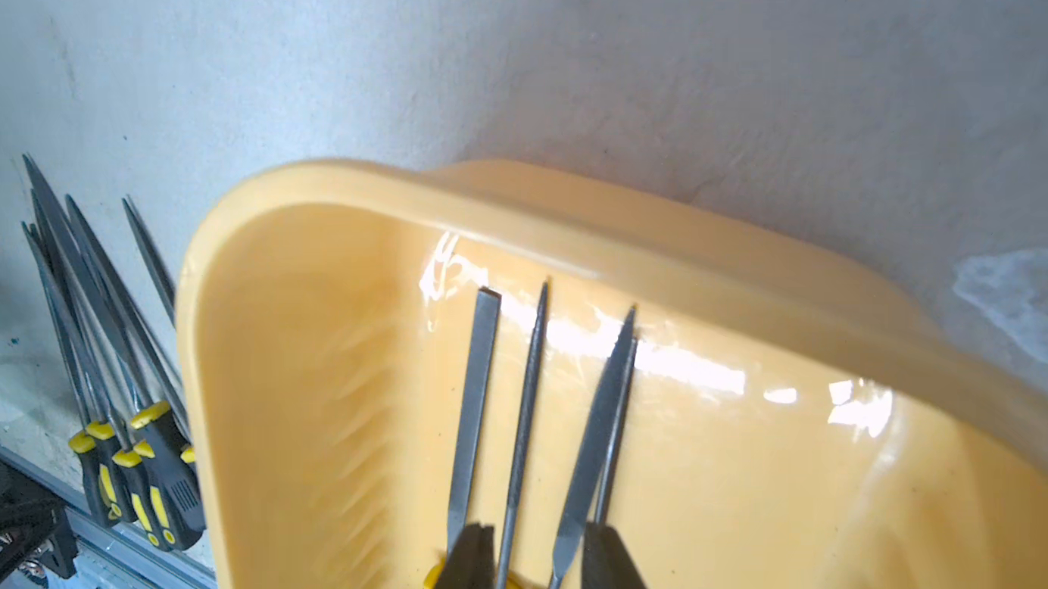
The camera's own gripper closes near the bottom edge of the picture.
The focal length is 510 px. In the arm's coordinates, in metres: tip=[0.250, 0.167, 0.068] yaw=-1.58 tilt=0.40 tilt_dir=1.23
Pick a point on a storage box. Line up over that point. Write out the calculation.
Storage box: at (304, 370)
Where the gripper would land: (612, 400)
Offset right in the picture ≈ -0.073 m
Offset up in the picture ≈ 0.011 m
Picture right, in the arm's axes = (cos(yaw), sin(yaw)) = (cos(-1.58), sin(-1.58)) = (-0.009, -1.000)
Picture up, in the arm's axes = (-sin(yaw), cos(yaw)) = (1.000, -0.009)
Move = offset right × picture right + offset up × picture up = -0.073 × (-0.009, -1.000) + 0.011 × (1.000, -0.009) = (0.012, 0.073) m
Goal = tip + move = (0.250, 0.167) + (0.012, 0.073) = (0.262, 0.240) m
Length of the move = √(0.012² + 0.073²) = 0.074 m
Lined up before the move (within 0.02 m)? 0.074 ≥ 0.02, so no
